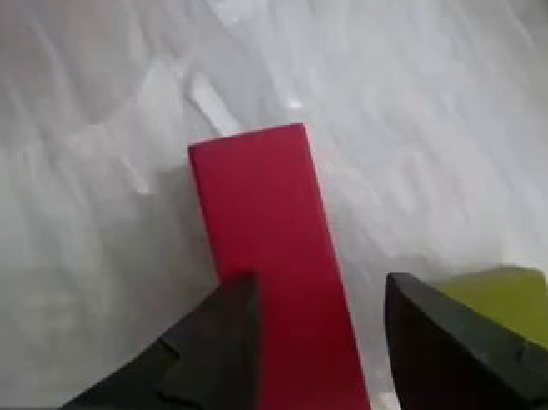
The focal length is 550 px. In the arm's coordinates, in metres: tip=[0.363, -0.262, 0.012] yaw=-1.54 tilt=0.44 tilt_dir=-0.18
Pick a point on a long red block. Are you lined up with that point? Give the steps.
Long red block: pixel (280, 269)
Where the gripper would land: (314, 304)
Gap right in the image: about -0.008 m
Gap up in the image: about 0.007 m
Image right, in the arm's axes = (cos(yaw), sin(yaw)) = (cos(-1.54), sin(-1.54)) = (0.031, -1.000)
Image up, in the arm's axes = (-sin(yaw), cos(yaw)) = (1.000, 0.031)
Move = gap right * image right + gap up * image up = -0.008 * (0.031, -1.000) + 0.007 * (1.000, 0.031) = (0.007, 0.008) m
New position = tip + move = (0.363, -0.262) + (0.007, 0.008) = (0.370, -0.254) m
Length of the move = sqrt(0.007^2 + 0.008^2) = 0.011 m
Lined up (within 0.02 m)? 0.011 < 0.02, so yes
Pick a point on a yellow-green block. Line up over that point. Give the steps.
Yellow-green block: pixel (512, 307)
Where the gripper would land: (314, 304)
Gap right in the image: about 0.040 m
Gap up in the image: about -0.001 m
Image right, in the arm's axes = (cos(yaw), sin(yaw)) = (cos(-1.54), sin(-1.54)) = (0.031, -1.000)
Image up, in the arm's axes = (-sin(yaw), cos(yaw)) = (1.000, 0.031)
Move = gap right * image right + gap up * image up = 0.040 * (0.031, -1.000) + (-0.001) * (1.000, 0.031) = (0.000, -0.040) m
New position = tip + move = (0.363, -0.262) + (0.000, -0.040) = (0.363, -0.302) m
Length of the move = sqrt(0.000^2 + (-0.040)^2) = 0.040 m
Lined up before the move (within 0.02 m)? 0.040 >= 0.02, so no
